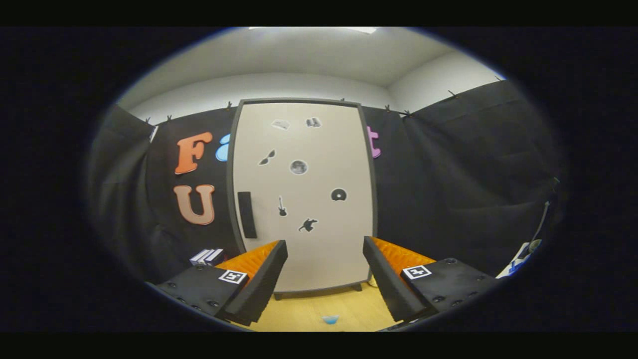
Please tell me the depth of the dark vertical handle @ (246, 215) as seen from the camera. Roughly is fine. approximately 33 centimeters
